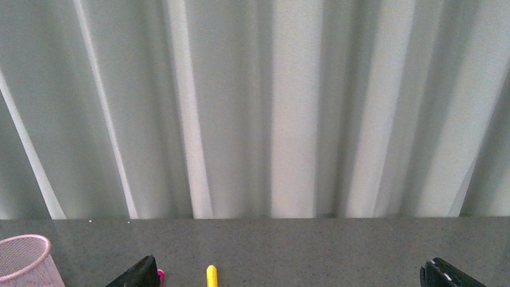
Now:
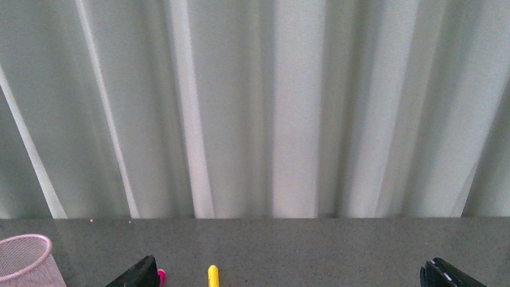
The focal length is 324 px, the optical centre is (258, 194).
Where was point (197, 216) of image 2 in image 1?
[195, 217]
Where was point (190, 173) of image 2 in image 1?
[189, 174]
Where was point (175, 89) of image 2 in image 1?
[173, 90]
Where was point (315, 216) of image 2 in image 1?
[313, 216]
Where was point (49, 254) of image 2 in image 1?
[48, 254]
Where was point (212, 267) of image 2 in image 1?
[211, 267]
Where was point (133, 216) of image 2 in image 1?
[132, 217]
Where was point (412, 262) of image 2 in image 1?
[410, 261]
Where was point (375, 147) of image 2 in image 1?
[373, 147]
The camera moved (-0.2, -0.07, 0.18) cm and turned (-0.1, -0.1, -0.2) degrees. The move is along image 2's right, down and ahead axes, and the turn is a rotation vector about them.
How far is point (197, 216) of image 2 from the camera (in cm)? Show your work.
In image 1: (195, 217)
Lens distortion: small
Corrected for the turn = (195, 217) rotated by (0.1, 0.1, 0.2) degrees = (196, 216)
Shift in x = 196 - 197 = -1 px, too small to triangulate
Depth ≈ 68.2 cm
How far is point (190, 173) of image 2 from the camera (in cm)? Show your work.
In image 1: (189, 174)
Lens distortion: small
Corrected for the turn = (189, 174) rotated by (0.1, 0.1, 0.2) degrees = (190, 173)
Shift in x = 190 - 190 = 0 px, too small to triangulate
Depth ≈ 63.5 cm
